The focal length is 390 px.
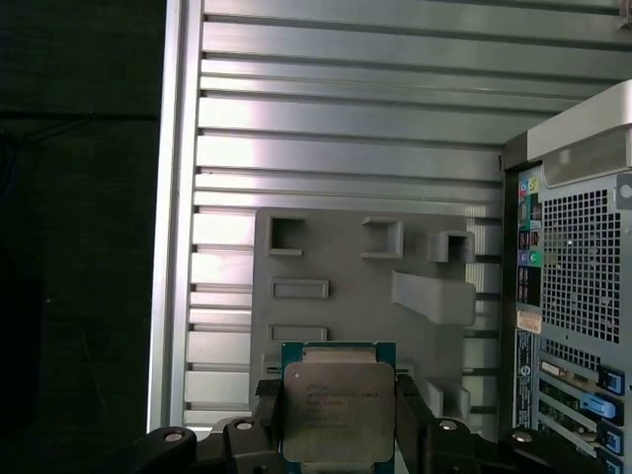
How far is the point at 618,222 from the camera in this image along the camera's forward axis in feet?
0.89

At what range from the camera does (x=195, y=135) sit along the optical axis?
15.80 inches

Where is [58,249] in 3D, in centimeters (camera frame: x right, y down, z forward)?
(-79.2, 2.6, 120.4)

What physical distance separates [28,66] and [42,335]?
0.84 metres

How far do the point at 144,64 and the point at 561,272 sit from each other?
4.306ft

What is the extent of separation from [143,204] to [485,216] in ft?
3.55

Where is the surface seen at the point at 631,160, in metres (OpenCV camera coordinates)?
(0.212, -0.054, 0.258)

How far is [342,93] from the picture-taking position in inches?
16.13

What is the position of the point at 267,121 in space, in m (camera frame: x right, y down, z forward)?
(-0.048, -0.123, 0.404)

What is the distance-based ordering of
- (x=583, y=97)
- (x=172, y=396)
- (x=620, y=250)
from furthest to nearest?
(x=583, y=97) → (x=172, y=396) → (x=620, y=250)

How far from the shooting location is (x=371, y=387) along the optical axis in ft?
0.49

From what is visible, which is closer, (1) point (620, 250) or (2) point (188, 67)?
(1) point (620, 250)

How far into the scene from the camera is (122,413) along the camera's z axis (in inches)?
47.29

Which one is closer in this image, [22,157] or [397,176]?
[397,176]

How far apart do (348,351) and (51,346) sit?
134.7cm

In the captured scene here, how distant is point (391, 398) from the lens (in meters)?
0.15

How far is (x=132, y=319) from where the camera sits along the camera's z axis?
1.21 metres

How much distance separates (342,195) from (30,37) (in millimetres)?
1358

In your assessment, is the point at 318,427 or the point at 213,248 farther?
the point at 213,248

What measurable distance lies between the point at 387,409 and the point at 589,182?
264 mm

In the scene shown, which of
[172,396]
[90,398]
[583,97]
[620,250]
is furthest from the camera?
[90,398]

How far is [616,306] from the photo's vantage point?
0.27 metres

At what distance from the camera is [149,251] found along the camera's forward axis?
121.9 centimetres
